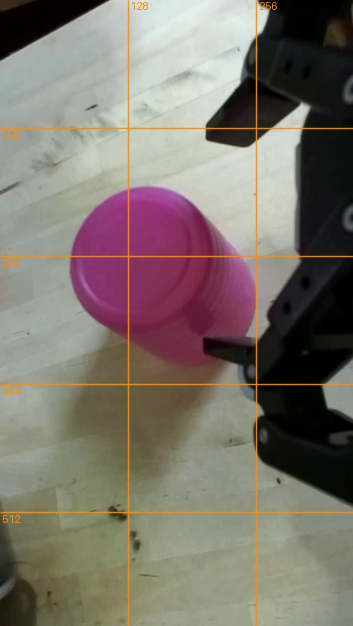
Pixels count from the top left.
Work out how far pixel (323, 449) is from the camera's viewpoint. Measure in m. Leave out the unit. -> 0.084
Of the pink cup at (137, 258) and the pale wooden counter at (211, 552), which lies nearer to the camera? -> pink cup
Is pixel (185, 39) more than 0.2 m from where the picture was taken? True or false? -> True.
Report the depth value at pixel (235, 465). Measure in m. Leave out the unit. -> 0.188
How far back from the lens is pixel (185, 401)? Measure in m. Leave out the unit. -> 0.202
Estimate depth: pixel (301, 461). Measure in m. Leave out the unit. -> 0.091
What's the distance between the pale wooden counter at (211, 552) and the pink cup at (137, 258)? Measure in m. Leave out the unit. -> 0.155
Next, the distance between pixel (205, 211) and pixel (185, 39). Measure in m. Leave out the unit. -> 0.128
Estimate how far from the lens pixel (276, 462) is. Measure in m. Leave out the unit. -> 0.101
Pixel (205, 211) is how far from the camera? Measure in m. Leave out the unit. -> 0.221
